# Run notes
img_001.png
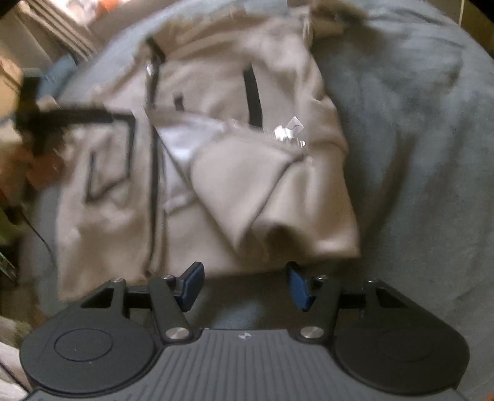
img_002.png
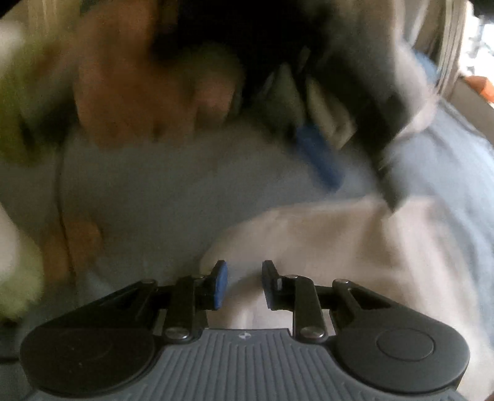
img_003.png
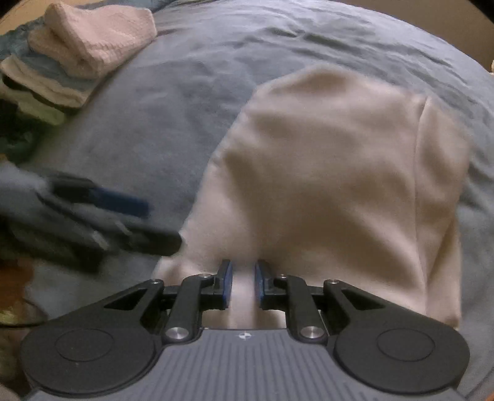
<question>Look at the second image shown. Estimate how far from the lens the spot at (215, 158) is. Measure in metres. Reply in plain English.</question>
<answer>0.223m, roughly.</answer>
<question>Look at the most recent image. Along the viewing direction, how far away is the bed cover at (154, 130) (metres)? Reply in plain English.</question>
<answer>It's about 0.265m away.</answer>
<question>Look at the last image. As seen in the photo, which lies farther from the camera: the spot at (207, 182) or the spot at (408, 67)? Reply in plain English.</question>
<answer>Farther: the spot at (408, 67)</answer>
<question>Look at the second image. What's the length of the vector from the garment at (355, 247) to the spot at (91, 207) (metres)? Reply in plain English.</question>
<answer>Estimated: 0.235m.</answer>
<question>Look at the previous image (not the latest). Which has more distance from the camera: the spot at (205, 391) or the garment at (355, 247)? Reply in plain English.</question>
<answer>Farther: the garment at (355, 247)</answer>
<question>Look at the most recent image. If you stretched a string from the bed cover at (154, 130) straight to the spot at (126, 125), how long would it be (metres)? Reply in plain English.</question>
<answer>About 0.058m apart.</answer>
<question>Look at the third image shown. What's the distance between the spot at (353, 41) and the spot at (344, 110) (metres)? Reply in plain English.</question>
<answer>~0.354m</answer>
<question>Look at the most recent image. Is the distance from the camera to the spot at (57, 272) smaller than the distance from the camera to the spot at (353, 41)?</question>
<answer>Yes</answer>
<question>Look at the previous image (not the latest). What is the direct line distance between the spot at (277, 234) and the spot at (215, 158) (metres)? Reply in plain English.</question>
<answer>I get 0.100m.</answer>
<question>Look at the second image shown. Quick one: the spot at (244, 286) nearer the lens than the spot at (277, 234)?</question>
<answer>Yes</answer>
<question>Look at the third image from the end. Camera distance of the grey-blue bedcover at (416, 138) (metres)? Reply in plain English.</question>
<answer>About 0.178m.</answer>
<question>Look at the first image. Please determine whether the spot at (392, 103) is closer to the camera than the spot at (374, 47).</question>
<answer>Yes</answer>
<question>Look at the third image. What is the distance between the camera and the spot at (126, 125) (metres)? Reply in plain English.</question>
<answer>Somewhere near 0.279m.</answer>
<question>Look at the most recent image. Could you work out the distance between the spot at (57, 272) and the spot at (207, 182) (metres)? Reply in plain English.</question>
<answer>Looks like 0.210m.</answer>
